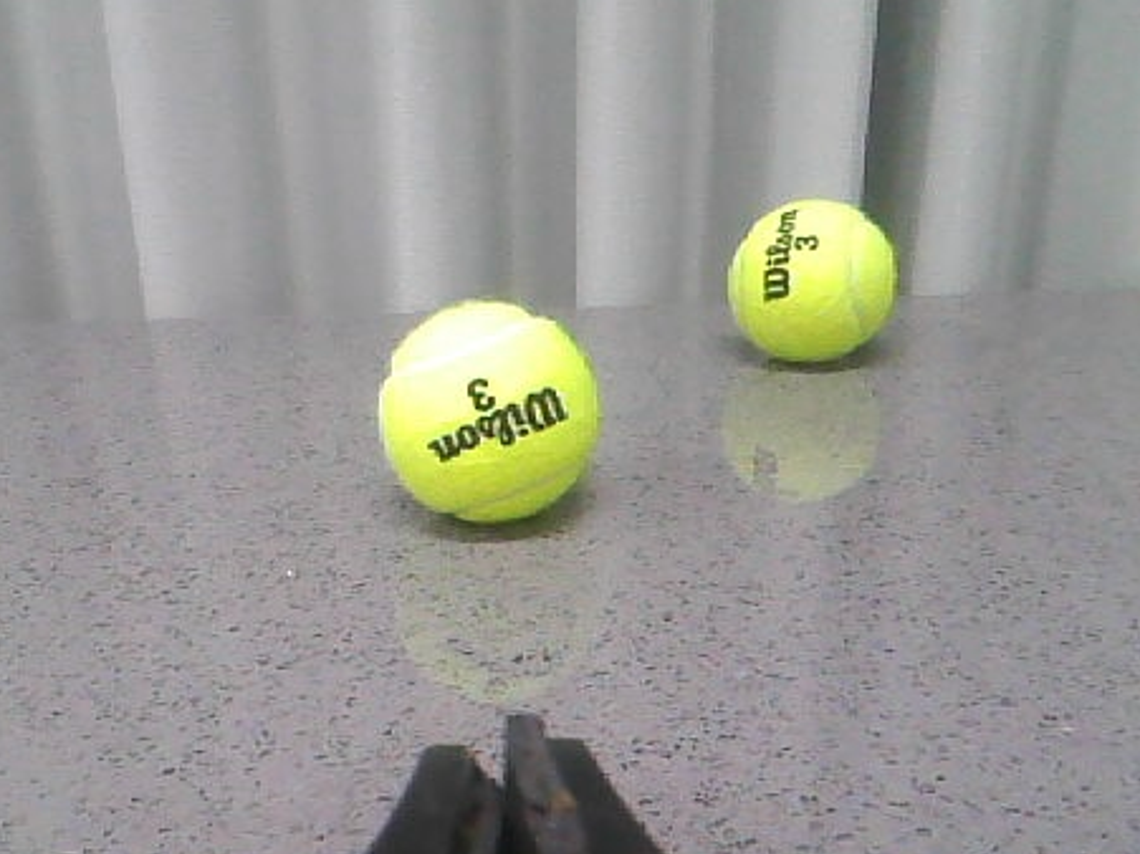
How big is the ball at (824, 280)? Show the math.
True size ≈ 6.8 cm
Endpoints: (729, 280), (896, 280)
Apparent size = 896 − 729 = 167 px
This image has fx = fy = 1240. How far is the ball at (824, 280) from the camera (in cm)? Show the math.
Depth = focal length × true size / apparent size = 1240 × 6.8 / 167 = 50.5 cm
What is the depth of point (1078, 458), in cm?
42.5
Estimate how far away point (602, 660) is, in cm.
31.0
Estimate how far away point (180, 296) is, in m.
0.657
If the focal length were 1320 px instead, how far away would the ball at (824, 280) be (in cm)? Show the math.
Depth = focal length × true size / apparent size = 1320 × 6.8 / 167 = 53.7 cm
